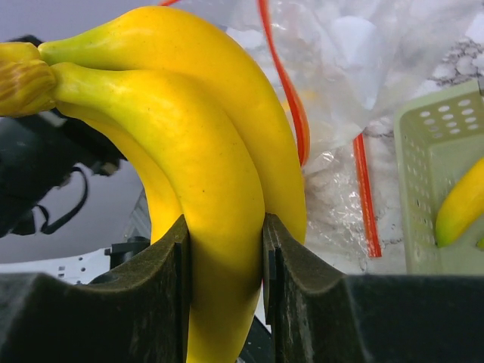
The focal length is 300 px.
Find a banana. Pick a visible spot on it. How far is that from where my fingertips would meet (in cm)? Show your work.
Where the fingertips would meet: pixel (229, 219), depth ≈ 14.9 cm
Banana: pixel (170, 116), depth ≈ 10.9 cm
Ahead = object depth - fingertip depth = 10.9 - 14.9 = -4.0 cm
Right of the fingertips ≈ -2.0 cm
Down from the fingertips ≈ -4.2 cm
Distance = sqrt(ahead^2 + right^2 + down^2) = sqrt((-4.0)^2 + (-2.0)^2 + (-4.2)^2) = 6.1 cm
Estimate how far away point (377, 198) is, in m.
0.345
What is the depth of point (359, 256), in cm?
34.5
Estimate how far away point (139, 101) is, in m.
0.111
